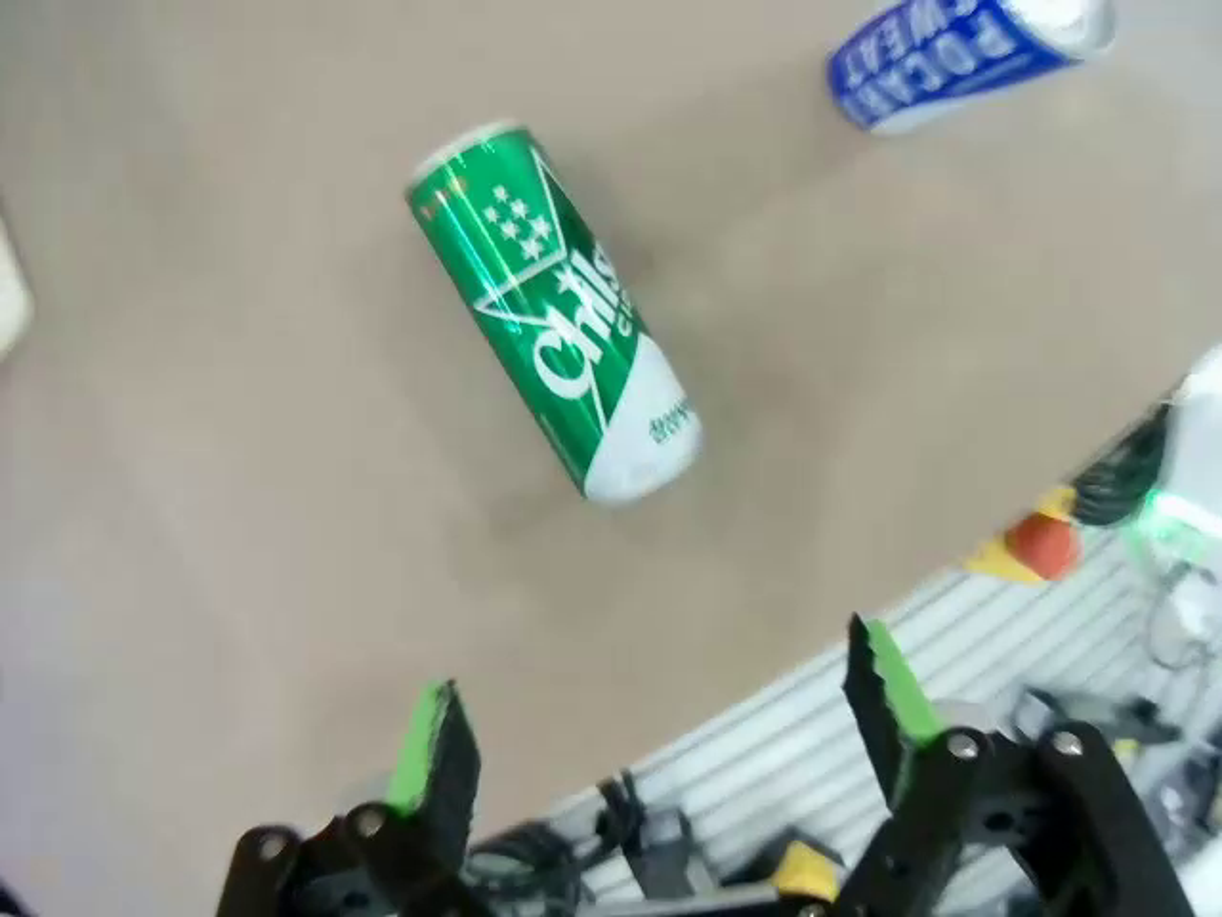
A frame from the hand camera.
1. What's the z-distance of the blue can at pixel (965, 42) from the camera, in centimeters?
Approximately 16.5 cm
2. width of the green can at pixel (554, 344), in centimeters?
Approximately 4.9 cm
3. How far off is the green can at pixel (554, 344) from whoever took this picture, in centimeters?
Approximately 22.3 cm
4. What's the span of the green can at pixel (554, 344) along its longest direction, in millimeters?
Approximately 137 mm
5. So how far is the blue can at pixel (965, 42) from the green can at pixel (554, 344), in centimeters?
Approximately 16.6 cm
